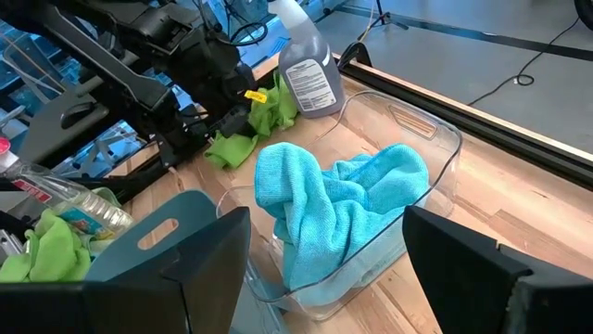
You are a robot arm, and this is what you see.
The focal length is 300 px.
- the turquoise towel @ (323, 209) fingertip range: 206 mm
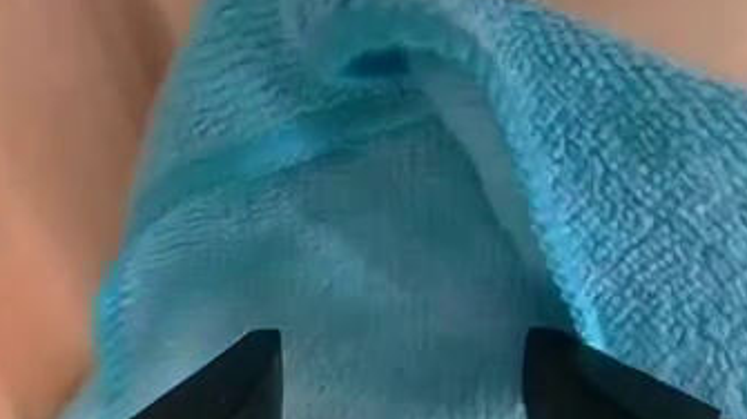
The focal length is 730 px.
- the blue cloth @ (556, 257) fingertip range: 25 mm
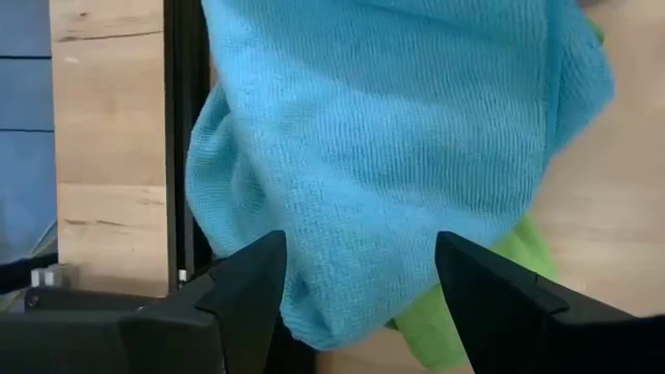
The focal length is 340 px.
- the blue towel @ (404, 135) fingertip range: 55 mm
